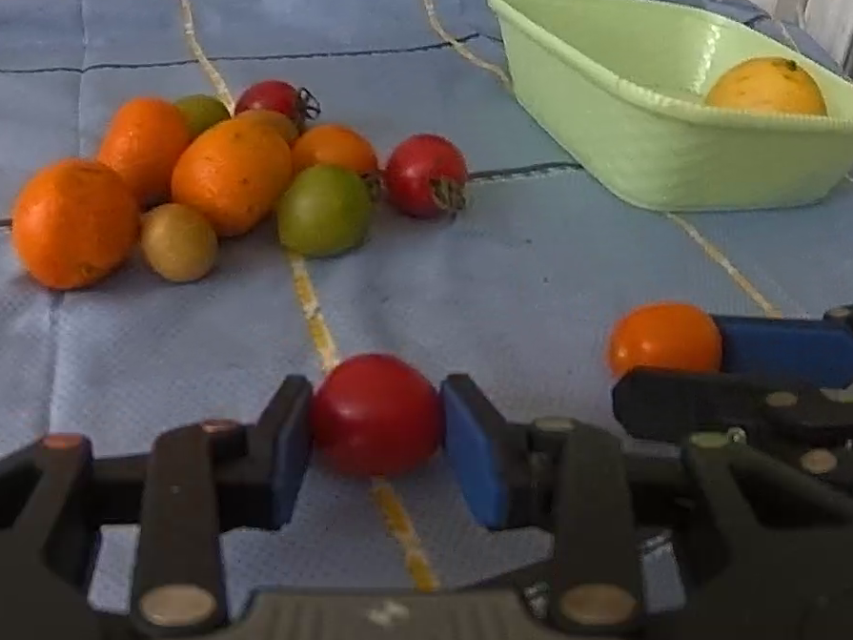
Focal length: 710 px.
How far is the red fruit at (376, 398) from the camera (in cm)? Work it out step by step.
Real size ≈ 2.6 cm
Edge pixels: (376, 354), (376, 475)
Size in the image = 475 − 354 = 121 px
Depth = focal length × real size ÷ size in the image = 710 × 2.6 ÷ 121 = 15.3 cm
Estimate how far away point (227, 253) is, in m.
0.221
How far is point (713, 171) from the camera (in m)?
0.260
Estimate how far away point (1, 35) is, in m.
0.379
